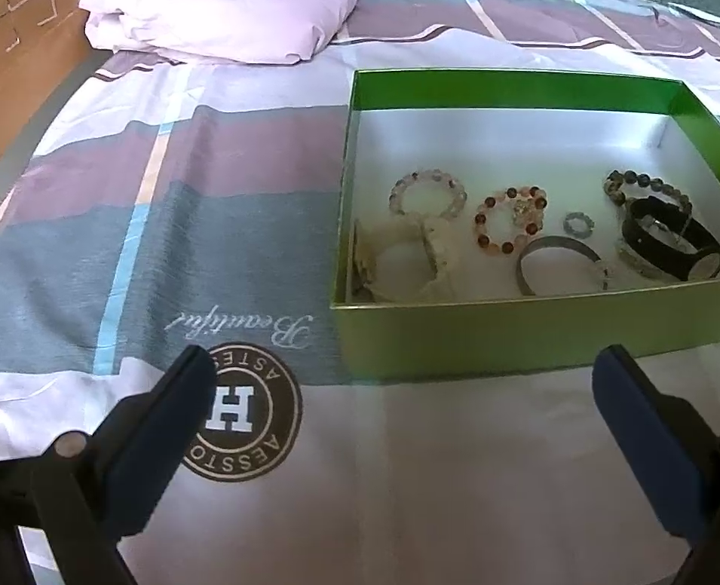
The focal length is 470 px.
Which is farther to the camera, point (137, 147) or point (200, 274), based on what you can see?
point (137, 147)

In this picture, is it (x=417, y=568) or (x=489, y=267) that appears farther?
(x=489, y=267)

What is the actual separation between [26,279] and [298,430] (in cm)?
26.4

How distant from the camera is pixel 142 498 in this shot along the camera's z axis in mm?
77

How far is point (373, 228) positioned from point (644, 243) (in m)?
0.183

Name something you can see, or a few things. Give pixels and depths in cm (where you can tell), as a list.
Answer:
- dark bead bracelet (644, 181)
- green box (554, 326): 20.3 cm
- black watch (678, 240)
- small ring (578, 225)
- metal bangle (558, 262)
- checked sheet (222, 206): 34.1 cm

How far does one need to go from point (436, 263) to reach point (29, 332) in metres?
0.298

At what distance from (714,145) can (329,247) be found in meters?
0.297

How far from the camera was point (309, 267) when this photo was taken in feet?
0.983

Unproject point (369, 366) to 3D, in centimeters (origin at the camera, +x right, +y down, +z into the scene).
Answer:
(0.5, 3.7, 23.4)

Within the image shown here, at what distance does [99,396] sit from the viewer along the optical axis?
24.8 centimetres

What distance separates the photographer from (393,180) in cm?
33.9

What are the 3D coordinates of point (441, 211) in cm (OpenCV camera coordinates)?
(5.7, -5.6, 31.8)

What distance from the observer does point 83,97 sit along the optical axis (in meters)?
0.479

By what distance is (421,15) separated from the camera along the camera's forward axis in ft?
1.777

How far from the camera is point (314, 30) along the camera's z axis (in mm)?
442

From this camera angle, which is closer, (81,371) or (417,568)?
(417,568)

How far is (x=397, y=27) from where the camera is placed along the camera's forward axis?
52.1 centimetres
